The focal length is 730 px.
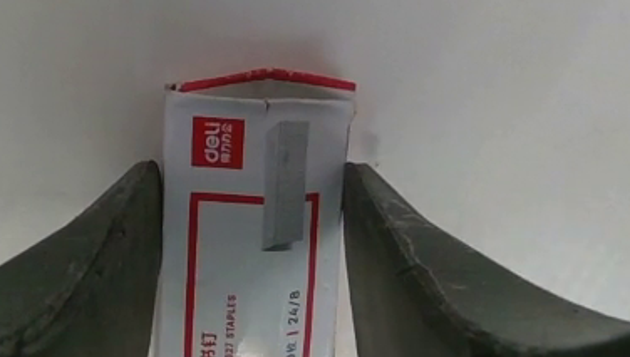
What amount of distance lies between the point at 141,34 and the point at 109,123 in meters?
0.020

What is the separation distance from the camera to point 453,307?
0.256ft

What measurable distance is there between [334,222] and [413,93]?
35mm

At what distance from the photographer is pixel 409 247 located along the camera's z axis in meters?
0.099

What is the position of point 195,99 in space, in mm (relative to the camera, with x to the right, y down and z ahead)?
(-23, -15, 134)

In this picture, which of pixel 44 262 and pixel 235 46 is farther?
pixel 235 46

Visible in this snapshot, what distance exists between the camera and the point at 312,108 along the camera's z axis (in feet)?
0.455

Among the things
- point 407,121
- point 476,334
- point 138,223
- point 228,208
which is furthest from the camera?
point 407,121

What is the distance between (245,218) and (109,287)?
2.06 inches

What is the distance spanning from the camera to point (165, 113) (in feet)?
0.444

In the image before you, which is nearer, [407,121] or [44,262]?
[44,262]

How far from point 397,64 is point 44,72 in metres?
0.074

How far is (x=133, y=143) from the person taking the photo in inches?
5.86

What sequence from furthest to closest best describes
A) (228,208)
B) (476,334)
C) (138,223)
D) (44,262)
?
(228,208), (138,223), (44,262), (476,334)

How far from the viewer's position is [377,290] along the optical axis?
0.104 metres

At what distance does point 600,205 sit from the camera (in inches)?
7.06

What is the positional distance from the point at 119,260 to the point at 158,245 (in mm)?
36

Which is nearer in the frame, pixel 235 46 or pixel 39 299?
pixel 39 299

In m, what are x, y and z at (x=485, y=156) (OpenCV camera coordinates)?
(0.038, -0.005, 0.169)

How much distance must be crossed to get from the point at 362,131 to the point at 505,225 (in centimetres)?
4.3

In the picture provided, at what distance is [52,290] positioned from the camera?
8.2 centimetres

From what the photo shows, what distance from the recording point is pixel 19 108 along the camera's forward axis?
5.57 inches

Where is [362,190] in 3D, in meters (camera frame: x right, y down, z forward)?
(0.008, 0.002, 0.127)
